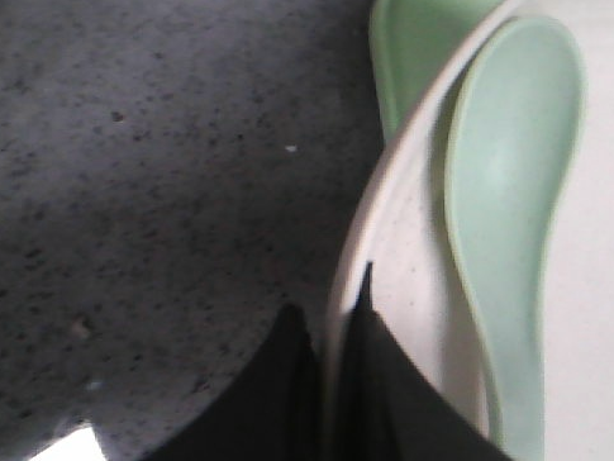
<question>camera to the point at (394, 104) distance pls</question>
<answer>9.6 in</answer>
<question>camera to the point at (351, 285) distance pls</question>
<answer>4.5 in</answer>
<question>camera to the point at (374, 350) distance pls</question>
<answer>3.9 in</answer>
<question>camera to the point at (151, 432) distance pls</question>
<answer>7.7 in</answer>
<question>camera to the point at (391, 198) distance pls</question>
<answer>5.6 in</answer>
